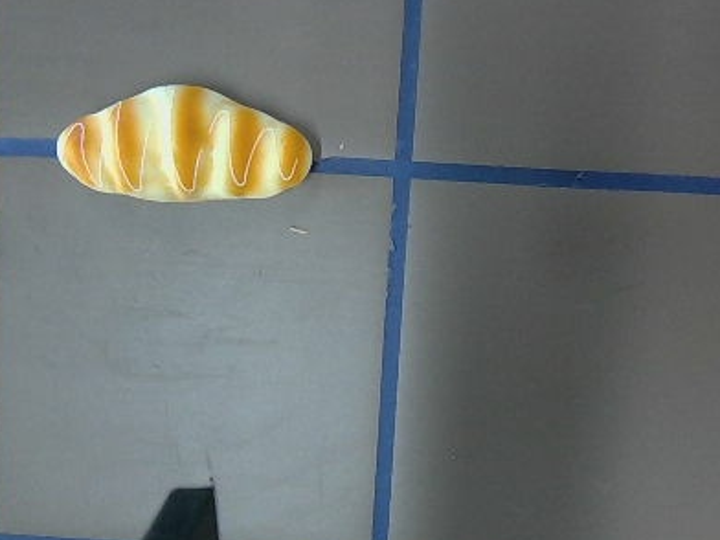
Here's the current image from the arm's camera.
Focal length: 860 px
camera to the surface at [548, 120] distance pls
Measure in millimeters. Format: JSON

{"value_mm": 455}

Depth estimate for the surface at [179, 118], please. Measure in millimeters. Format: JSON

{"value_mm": 438}

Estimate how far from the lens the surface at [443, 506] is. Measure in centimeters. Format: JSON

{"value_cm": 49.0}

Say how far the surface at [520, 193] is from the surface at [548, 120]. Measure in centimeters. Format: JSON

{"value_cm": 4.1}

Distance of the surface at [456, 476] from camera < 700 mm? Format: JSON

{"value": true}

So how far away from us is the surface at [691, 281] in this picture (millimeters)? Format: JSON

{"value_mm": 461}

